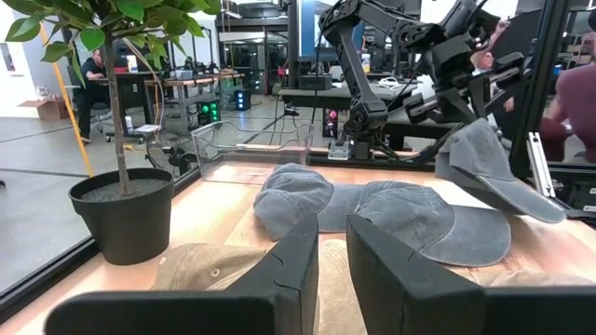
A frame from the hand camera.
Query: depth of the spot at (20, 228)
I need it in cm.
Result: 203.4cm.
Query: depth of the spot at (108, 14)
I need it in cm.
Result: 29.7cm.
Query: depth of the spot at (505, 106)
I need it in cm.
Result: 68.8cm.
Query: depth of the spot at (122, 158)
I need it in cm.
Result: 38.0cm.
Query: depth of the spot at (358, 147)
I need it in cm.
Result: 75.4cm.
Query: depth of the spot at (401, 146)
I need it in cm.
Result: 101.6cm.
